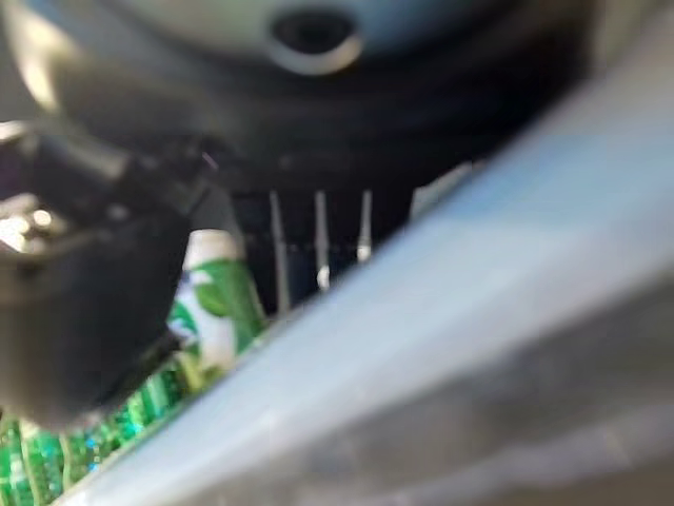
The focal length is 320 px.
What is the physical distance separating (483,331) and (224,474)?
0.09 metres

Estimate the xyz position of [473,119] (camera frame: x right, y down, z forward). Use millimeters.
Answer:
(29, -30, 66)

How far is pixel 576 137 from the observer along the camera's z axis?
77 millimetres

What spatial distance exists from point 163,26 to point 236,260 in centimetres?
5.1

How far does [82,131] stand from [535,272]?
10.4 cm

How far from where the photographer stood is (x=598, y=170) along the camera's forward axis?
0.07 m

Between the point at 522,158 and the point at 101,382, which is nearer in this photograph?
the point at 101,382

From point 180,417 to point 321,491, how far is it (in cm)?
8.9

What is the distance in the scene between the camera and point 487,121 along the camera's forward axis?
0.07m

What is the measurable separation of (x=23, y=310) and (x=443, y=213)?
0.09m

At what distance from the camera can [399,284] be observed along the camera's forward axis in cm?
9.3

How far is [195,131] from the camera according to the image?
0.07 meters

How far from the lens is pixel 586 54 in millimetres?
56

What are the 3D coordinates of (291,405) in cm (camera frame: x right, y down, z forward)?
(-1.4, 4.3, 9.7)

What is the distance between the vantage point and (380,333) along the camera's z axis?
8.9 centimetres

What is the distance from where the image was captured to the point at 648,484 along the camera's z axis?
0.215 ft

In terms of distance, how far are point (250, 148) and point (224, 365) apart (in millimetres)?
58

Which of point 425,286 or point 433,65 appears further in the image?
point 425,286

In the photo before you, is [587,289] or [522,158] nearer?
[587,289]

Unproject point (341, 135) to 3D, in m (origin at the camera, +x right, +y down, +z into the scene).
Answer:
(0.001, -0.027, 0.067)

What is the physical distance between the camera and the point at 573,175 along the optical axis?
7.3cm
